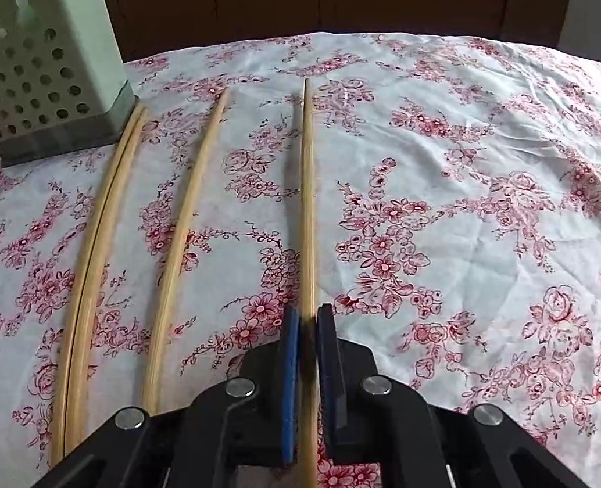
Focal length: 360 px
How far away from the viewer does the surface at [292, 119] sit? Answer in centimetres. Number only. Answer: 21.5
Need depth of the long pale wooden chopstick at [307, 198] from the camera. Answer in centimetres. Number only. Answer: 16.8
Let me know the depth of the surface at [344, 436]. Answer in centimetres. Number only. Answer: 7.1
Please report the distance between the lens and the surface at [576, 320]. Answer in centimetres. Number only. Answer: 12.1
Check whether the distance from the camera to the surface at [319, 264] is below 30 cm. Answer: yep
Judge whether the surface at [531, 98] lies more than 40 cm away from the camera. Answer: nope
